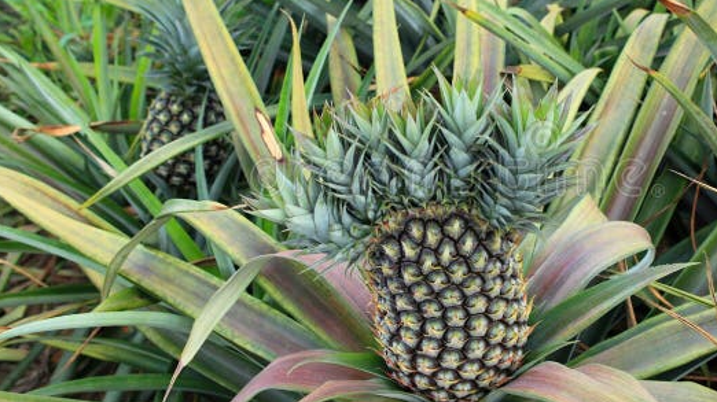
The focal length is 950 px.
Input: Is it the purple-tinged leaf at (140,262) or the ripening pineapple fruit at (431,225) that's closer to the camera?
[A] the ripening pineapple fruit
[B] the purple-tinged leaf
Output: [A]
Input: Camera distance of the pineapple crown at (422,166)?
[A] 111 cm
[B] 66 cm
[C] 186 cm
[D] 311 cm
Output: [B]
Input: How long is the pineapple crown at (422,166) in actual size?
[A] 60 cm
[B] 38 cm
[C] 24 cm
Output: [C]
